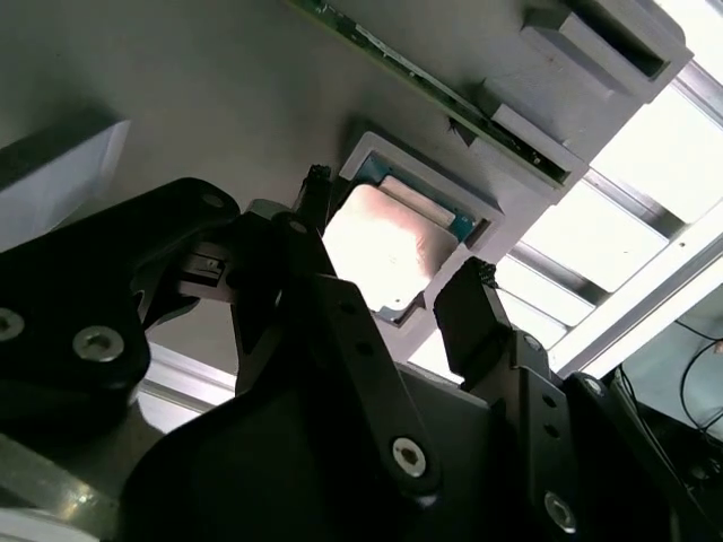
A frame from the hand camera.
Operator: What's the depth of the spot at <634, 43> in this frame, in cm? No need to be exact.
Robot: About 12 cm.
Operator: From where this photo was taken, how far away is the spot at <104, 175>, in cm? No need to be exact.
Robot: About 16 cm.
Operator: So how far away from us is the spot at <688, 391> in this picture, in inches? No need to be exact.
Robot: About 49 in.
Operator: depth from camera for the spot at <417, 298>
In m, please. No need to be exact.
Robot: About 0.18 m.
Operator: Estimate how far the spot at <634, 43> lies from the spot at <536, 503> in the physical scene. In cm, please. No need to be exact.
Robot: About 12 cm.
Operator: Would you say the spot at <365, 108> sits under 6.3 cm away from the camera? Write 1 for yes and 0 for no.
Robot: 0
